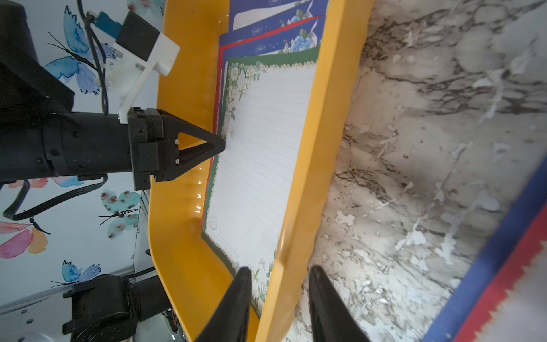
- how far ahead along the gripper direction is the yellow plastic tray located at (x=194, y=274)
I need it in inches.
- About 4.1 inches.
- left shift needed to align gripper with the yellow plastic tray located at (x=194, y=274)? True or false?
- true
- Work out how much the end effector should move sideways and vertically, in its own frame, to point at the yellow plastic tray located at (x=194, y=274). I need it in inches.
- 4.2 inches to the left; 5.5 inches down.
